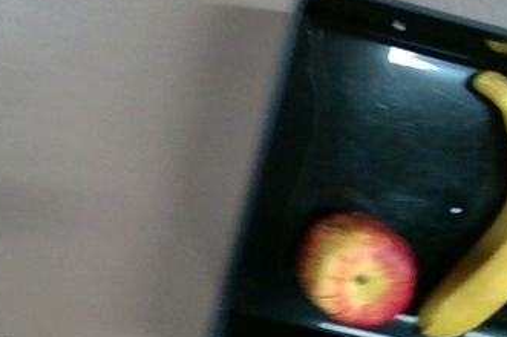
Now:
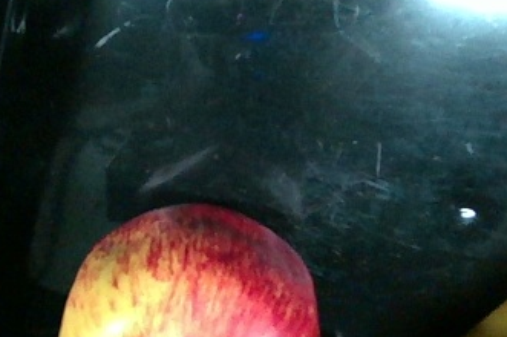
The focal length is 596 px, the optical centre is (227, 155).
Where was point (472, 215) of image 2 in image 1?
[457, 210]
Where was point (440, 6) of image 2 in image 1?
[440, 127]
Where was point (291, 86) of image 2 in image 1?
[382, 161]
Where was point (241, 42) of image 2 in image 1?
[361, 144]
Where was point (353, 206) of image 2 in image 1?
[408, 209]
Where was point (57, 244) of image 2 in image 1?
[281, 234]
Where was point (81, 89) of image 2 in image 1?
[294, 166]
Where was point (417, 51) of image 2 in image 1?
[432, 145]
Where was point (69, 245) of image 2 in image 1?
[286, 234]
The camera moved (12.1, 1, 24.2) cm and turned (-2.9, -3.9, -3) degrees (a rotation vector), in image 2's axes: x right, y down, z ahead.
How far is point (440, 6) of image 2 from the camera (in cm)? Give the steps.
In image 1: (440, 127)
Lens distortion: small
Corrected for the turn = (440, 127) rotated by (2.9, 3.9, 3) degrees = (490, 108)
Parallax in y = 108 - 6 = 102 px
Pixels from centre = 108 - 155 = -47 px
Depth = (focal length × move down - pixels from centre × move ahead) / parallax = (596 × 1 - (-47) × 24.2) / 102 = (596 - (-1137.4)) / 102 = 1733.4 / 102 = 17.0 cm
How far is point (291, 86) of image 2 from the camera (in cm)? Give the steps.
In image 1: (382, 161)
Lens distortion: small
Corrected for the turn = (382, 161) rotated by (2.9, 3.9, 3) degrees = (426, 140)
Parallax in x = 426 - 291 = 135 px
Pixels from centre = 426 - 227 = 199 px
Depth = (focal length × move right - pixels from centre × move ahead) / parallax = (596 × 12.1 - 199 × 24.2) / 135 = (7211.6 - 4815.8) / 135 = 2395.8 / 135 = 17.7 cm
